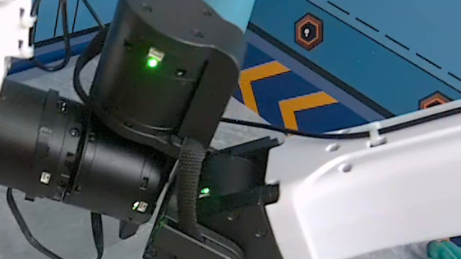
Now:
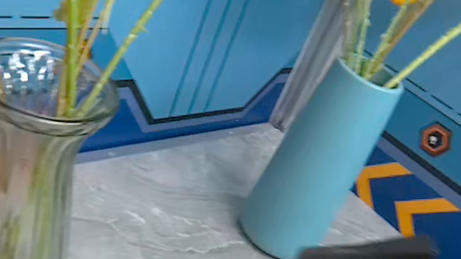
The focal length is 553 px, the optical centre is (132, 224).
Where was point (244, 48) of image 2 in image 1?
out of view
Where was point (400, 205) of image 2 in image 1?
[283, 105]
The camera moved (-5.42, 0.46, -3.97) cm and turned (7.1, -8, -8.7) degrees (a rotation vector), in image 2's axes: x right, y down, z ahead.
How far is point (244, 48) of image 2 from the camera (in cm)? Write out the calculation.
Same point in image 1: out of view, so can't triangulate
Depth by eye ~ 80.4 cm
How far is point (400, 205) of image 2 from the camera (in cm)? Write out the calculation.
Same point in image 1: (283, 105)
Lens distortion: small, but non-square pixels can throw off triangulation
Depth by eye ~ 85.3 cm
